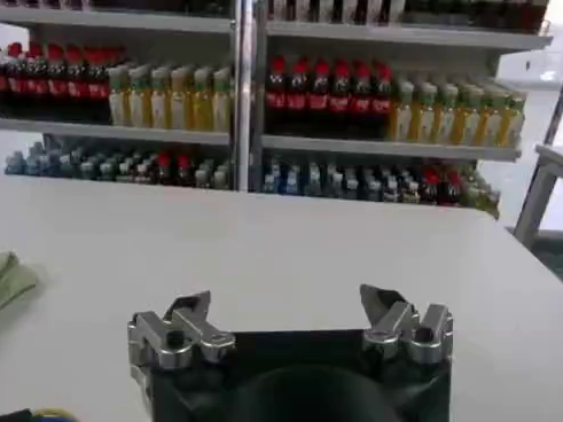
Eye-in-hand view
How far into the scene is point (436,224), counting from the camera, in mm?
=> ~589 millimeters
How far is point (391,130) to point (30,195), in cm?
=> ~108.5 centimeters
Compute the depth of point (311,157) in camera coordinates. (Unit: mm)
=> ~1539 millimeters
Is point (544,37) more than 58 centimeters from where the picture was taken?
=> Yes
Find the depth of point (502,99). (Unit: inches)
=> ~49.4 inches
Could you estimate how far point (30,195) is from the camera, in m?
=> ~0.596 meters
